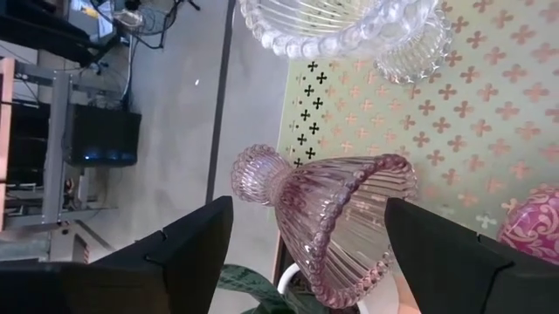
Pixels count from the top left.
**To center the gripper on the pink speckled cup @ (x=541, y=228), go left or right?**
right

